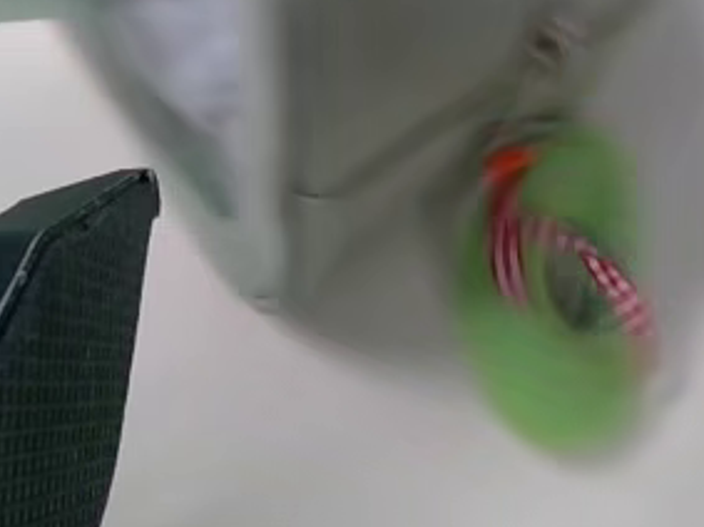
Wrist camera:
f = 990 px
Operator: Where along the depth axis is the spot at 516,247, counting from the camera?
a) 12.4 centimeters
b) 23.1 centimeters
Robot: b)
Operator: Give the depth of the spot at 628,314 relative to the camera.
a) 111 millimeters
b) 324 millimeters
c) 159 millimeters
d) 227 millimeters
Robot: d)
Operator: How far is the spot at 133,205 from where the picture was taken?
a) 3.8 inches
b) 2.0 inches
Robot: a)
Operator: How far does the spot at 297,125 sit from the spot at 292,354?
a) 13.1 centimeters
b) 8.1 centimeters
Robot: b)
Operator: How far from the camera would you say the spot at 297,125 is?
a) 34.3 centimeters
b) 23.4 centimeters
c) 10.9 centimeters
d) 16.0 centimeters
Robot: d)
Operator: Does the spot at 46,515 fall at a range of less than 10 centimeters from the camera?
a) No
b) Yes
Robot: b)
